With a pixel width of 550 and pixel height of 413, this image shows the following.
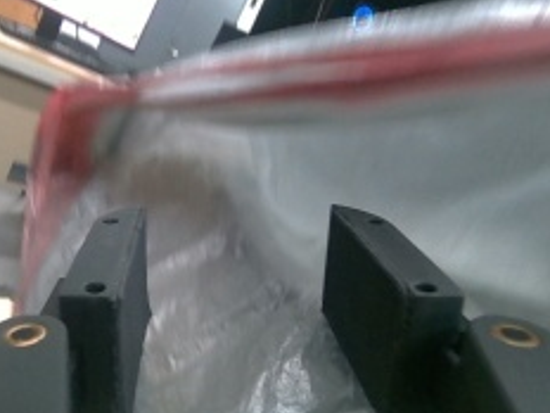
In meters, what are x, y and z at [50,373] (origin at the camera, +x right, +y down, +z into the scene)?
(-0.026, 0.019, 0.055)

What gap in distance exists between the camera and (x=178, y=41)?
520.6 centimetres

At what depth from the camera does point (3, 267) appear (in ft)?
5.46

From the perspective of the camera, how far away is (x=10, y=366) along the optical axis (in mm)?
56

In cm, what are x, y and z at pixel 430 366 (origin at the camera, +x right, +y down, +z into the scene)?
(2.3, 2.4, 8.2)

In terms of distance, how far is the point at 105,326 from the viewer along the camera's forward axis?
0.07m

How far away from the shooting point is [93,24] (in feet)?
5.90

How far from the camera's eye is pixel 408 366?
0.08 m

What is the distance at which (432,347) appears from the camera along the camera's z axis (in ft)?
0.26

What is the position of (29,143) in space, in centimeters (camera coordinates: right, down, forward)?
(-74.6, -19.4, 147.5)

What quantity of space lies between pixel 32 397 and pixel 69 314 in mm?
18

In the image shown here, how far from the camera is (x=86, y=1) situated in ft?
5.71

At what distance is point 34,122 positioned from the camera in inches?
57.21
